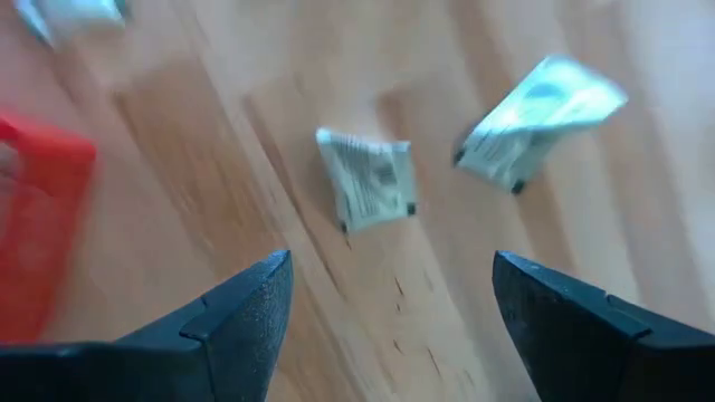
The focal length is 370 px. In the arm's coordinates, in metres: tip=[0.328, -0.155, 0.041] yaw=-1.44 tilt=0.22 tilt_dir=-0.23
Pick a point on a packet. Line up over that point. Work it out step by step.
Packet: pixel (369, 165)
Where the gripper would land: (378, 226)
Error right in the picture ~ -0.006 m
Error up in the picture ~ 0.027 m
Picture right, in the arm's axes = (cos(yaw), sin(yaw)) = (cos(-1.44), sin(-1.44)) = (0.130, -0.991)
Picture up, in the arm's axes = (-sin(yaw), cos(yaw)) = (0.991, 0.130)
Move = error right * picture right + error up * picture up = -0.006 * (0.130, -0.991) + 0.027 * (0.991, 0.130) = (0.026, 0.009) m
Target = tip + move = (0.328, -0.155) + (0.026, 0.009) = (0.354, -0.146) m
Length of the move = sqrt(0.026**2 + 0.009**2) = 0.028 m
Lined up already (within 0.02 m)? 0.028 >= 0.02, so no
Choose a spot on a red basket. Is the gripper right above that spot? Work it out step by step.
Red basket: pixel (46, 174)
Where the gripper would land: (378, 226)
Error right in the picture ~ -0.121 m
Error up in the picture ~ 0.024 m
Picture right, in the arm's axes = (cos(yaw), sin(yaw)) = (cos(-1.44), sin(-1.44)) = (0.130, -0.991)
Picture up, in the arm's axes = (-sin(yaw), cos(yaw)) = (0.991, 0.130)
Move = error right * picture right + error up * picture up = -0.121 * (0.130, -0.991) + 0.024 * (0.991, 0.130) = (0.008, 0.123) m
Target = tip + move = (0.328, -0.155) + (0.008, 0.123) = (0.336, -0.032) m
Length of the move = sqrt(0.008**2 + 0.123**2) = 0.123 m
Lined up (within 0.02 m)? 0.123 >= 0.02, so no
